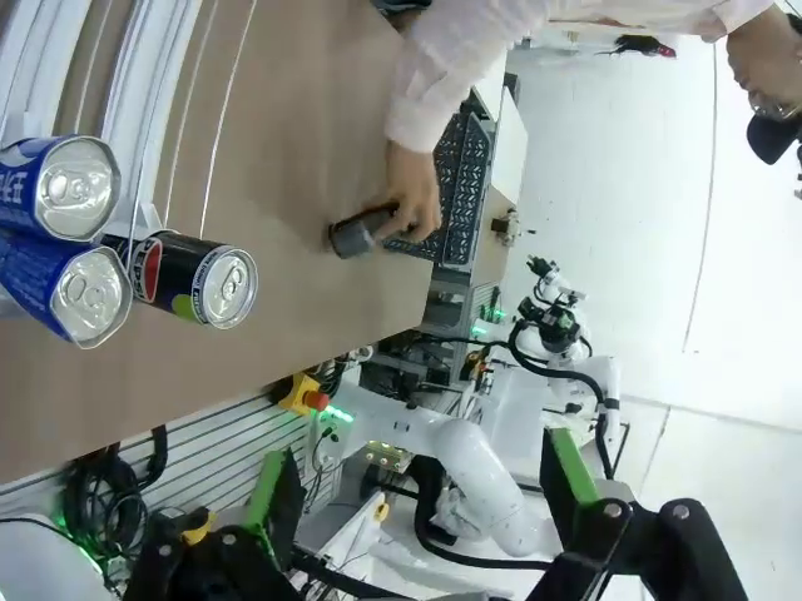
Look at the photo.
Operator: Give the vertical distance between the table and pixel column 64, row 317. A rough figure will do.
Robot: 5 inches
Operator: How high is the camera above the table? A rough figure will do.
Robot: 13 inches
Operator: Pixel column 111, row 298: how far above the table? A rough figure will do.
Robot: 5 inches
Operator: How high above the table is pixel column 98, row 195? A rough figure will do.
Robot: 5 inches
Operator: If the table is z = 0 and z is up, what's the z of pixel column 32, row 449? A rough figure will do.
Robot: 0 inches
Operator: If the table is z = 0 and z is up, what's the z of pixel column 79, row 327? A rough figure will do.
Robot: 5 inches
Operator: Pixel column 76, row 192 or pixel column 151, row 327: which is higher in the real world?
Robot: pixel column 76, row 192
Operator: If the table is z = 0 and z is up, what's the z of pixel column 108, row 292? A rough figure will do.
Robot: 5 inches
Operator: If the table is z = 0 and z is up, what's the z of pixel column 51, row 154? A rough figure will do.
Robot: 5 inches
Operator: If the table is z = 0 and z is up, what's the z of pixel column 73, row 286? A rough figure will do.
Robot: 5 inches
